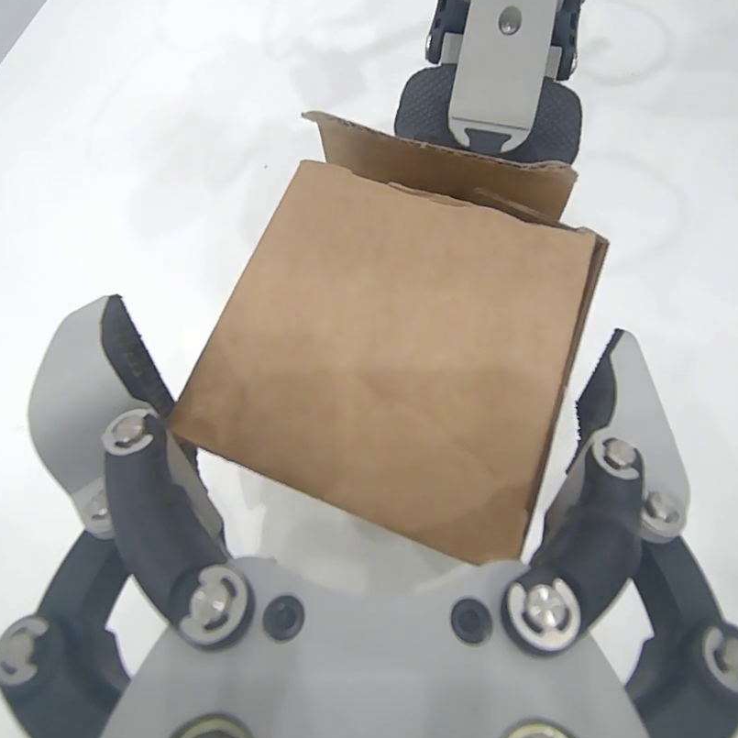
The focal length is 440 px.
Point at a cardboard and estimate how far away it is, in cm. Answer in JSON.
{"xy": [387, 361], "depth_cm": 9.7}
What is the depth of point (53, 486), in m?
0.169
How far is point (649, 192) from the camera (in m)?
0.203
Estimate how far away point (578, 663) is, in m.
0.053
